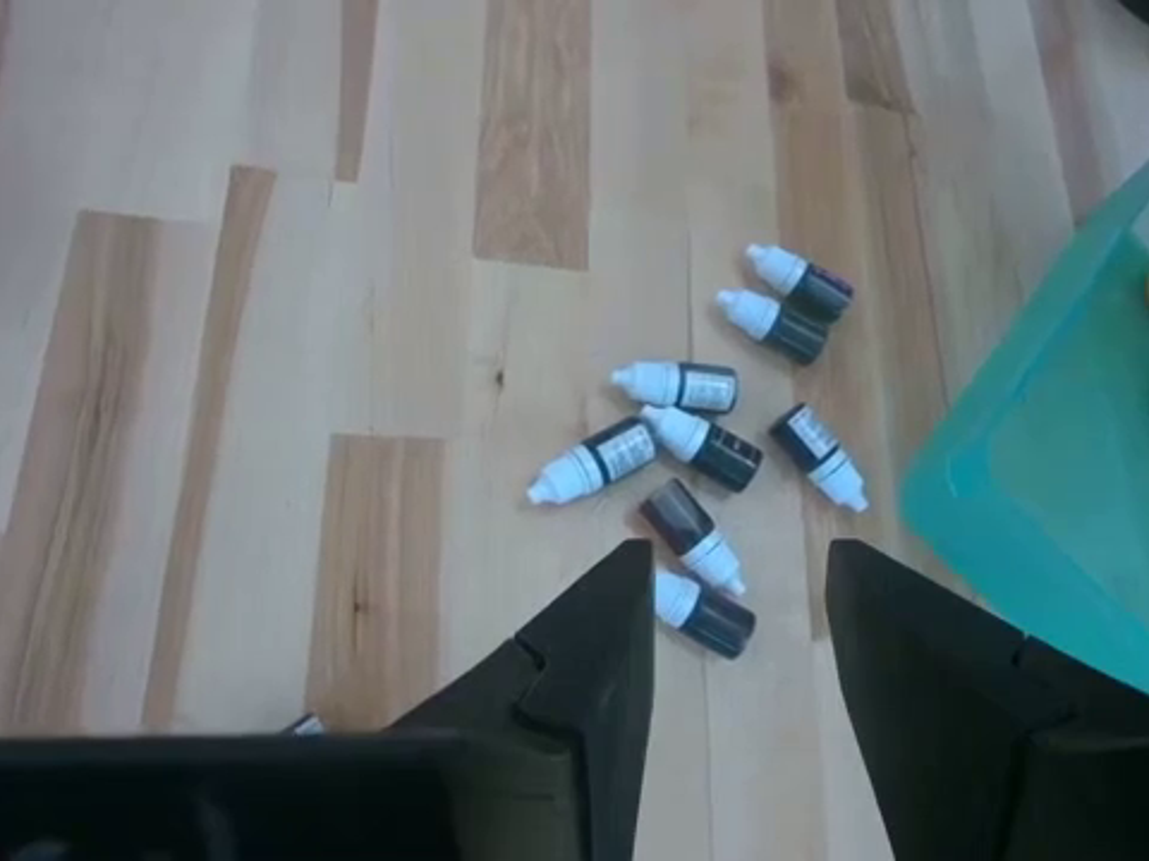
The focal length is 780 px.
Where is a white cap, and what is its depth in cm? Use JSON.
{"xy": [752, 312], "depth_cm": 31.5}
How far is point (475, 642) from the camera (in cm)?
26.1
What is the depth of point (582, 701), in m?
0.063
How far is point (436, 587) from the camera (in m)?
0.262
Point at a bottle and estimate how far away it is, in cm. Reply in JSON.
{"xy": [817, 453], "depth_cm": 30.2}
